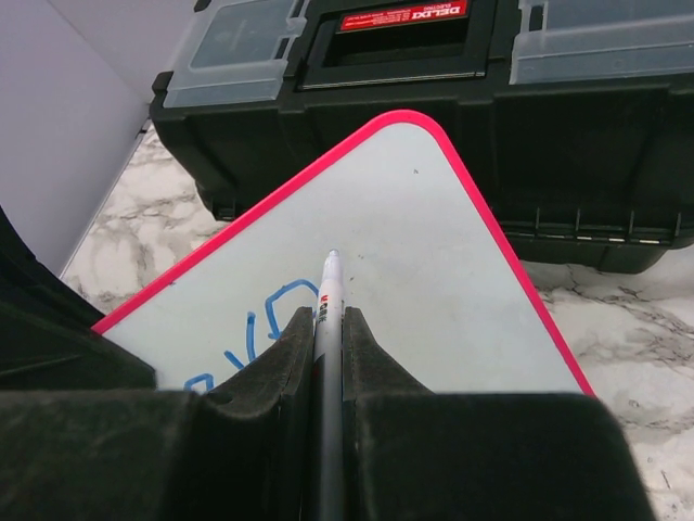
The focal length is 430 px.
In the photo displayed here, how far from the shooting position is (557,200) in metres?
0.280

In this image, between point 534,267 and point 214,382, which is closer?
point 214,382

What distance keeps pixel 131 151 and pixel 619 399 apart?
0.730m

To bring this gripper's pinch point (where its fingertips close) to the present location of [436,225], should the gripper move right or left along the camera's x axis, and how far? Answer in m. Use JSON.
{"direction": "right", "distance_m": 0.050}

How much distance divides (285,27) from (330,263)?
9.20 inches

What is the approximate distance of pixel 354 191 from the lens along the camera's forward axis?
0.203m

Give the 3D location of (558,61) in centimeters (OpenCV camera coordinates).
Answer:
(11.3, -10.9, 22.8)

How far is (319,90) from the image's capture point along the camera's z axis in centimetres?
28.2

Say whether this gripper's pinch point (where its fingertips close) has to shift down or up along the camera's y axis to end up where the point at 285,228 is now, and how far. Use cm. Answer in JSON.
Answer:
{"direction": "up", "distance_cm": 3.6}

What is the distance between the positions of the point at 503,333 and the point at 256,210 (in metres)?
0.151

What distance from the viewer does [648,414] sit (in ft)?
1.047

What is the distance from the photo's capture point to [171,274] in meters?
0.199

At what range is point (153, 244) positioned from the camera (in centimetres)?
56.5

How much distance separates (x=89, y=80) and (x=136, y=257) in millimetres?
304

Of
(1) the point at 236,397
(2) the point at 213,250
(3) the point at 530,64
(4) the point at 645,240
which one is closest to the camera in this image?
(1) the point at 236,397

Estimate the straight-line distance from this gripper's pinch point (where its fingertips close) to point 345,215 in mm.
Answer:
71

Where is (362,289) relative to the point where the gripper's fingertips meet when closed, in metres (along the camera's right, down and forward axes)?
(0.013, -0.006, 0.067)

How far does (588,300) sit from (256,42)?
13.62 inches

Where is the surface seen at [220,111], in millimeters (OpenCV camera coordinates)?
(-92, -108, 302)

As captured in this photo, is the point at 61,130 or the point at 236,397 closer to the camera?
the point at 236,397

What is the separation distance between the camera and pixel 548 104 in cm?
22.7

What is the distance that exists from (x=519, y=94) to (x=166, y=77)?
0.270 metres

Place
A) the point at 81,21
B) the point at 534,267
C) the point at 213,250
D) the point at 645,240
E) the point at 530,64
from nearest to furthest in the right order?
the point at 213,250
the point at 530,64
the point at 645,240
the point at 534,267
the point at 81,21

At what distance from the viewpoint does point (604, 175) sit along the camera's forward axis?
0.253m

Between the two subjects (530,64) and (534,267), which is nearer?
(530,64)

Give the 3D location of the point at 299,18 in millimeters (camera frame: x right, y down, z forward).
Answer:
(-38, -185, 321)

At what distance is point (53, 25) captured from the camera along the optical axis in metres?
0.590
